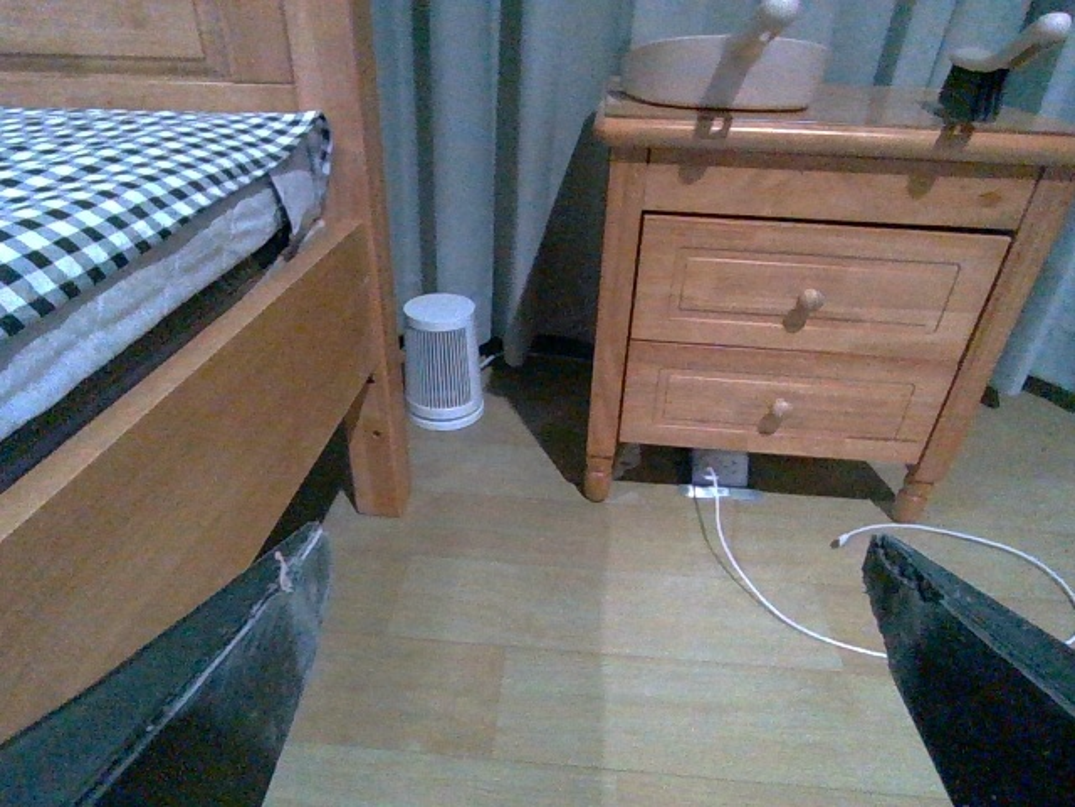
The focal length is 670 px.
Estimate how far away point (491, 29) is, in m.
0.940
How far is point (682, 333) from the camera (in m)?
0.784
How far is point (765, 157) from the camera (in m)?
0.671
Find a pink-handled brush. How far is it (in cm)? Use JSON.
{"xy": [996, 71], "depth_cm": 63.4}
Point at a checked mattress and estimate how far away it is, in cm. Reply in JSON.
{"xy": [118, 185], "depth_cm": 37.9}
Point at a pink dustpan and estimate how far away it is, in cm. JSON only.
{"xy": [728, 71], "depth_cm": 64.2}
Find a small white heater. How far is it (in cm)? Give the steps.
Pixel: (442, 360)
Opposite edges: (440, 293), (445, 429)
Span in the image = √((445 - 440)² + (429 - 293)²) = 136 px
Real span ≈ 20.7 cm
Distance = focal length × real span / span in the image = 670 × 20.7 / 136 = 102.0 cm
